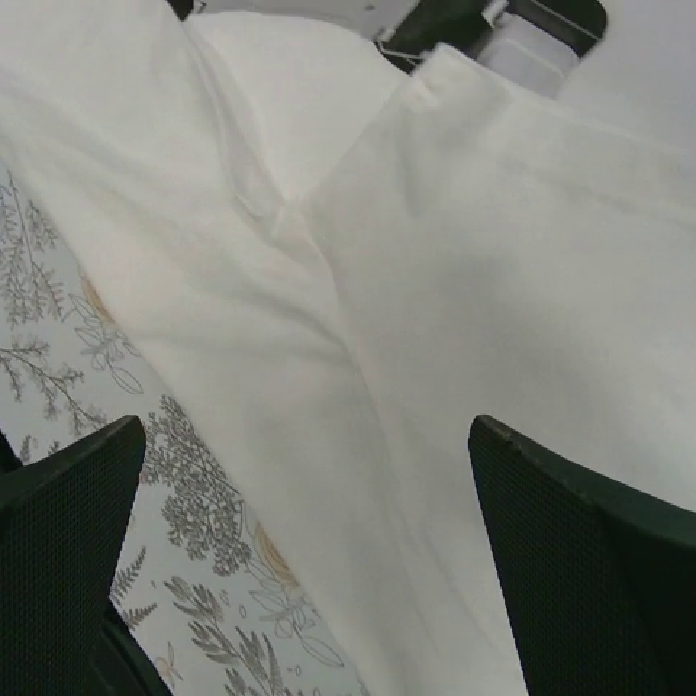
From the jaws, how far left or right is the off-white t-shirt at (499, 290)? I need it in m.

0.069 m right

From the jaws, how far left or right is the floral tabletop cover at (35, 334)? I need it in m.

0.142 m left

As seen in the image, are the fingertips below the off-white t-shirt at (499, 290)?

yes

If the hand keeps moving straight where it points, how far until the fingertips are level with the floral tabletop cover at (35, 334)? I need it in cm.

approx. 11.5 cm

